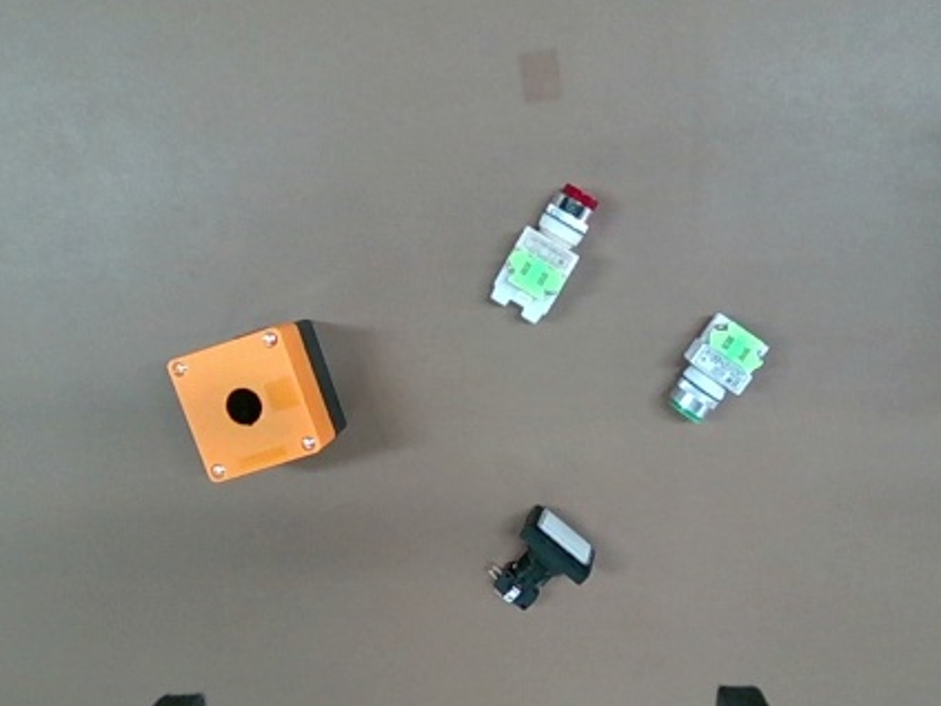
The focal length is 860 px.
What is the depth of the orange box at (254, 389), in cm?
49.1
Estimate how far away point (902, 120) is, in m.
0.513
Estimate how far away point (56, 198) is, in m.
0.542
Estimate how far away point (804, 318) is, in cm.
53.6
